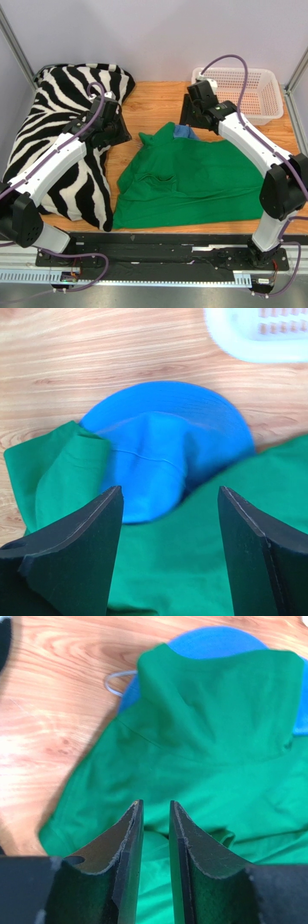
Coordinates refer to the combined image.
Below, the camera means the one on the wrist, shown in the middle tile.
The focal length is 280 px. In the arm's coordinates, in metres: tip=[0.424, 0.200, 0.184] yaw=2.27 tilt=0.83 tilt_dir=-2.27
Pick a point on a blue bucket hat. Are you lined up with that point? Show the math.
Blue bucket hat: pixel (170, 442)
Going straight down, the gripper lands at: (186, 476)
Gap right in the image ≈ -0.013 m
Gap up in the image ≈ 0.027 m
Image right, in the arm's axes = (cos(yaw), sin(yaw)) = (cos(2.27), sin(2.27)) = (-0.644, 0.765)
Image up, in the arm's axes = (-sin(yaw), cos(yaw)) = (-0.765, -0.644)
Move = gap right * image right + gap up * image up = -0.013 * (-0.644, 0.765) + 0.027 * (-0.765, -0.644) = (-0.012, -0.027) m
New position = tip + move = (0.424, 0.200) + (-0.012, -0.027) = (0.412, 0.173) m
Distance to move = sqrt((-0.012)^2 + (-0.027)^2) = 0.030 m
Lined up (within 0.02 m)? 0.030 >= 0.02, so no
